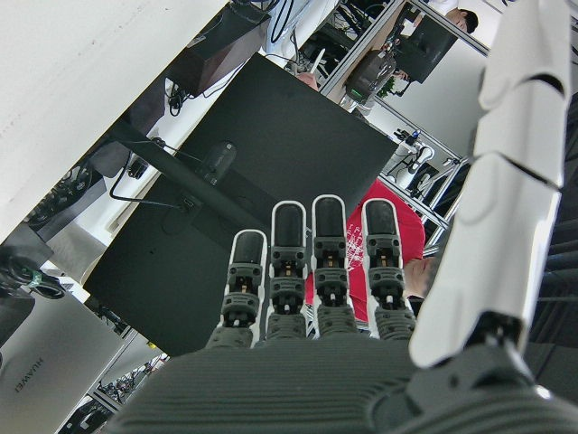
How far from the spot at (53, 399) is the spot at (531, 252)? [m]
0.884

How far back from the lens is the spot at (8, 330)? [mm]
711

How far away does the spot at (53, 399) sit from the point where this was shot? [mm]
753

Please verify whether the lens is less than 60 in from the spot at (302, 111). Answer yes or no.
yes

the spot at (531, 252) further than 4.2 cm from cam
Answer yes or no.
yes

